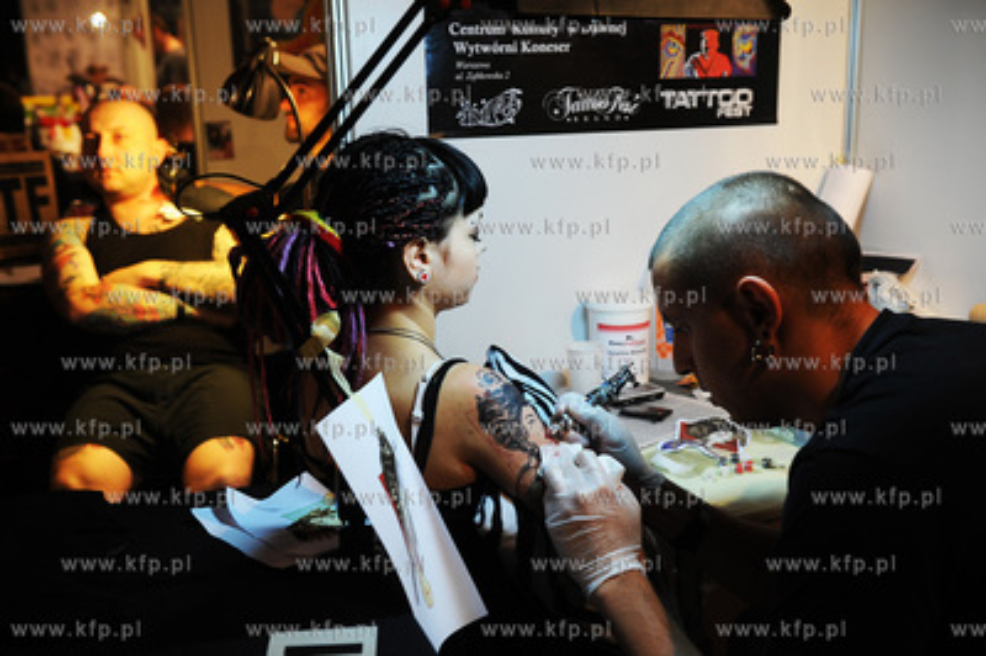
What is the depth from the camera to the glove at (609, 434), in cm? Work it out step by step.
Opposite edges: (561, 397), (662, 483)
True size parallel to the image plane ≈ 14.7 cm
Size in pixels = sqrt((662 - 561)^2 + (483 - 397)^2) = 133 px
Focal length ≈ 1210 px
Distance = focal length * true size / size in pixels = 1210 * 14.7 / 133 = 133.7 cm
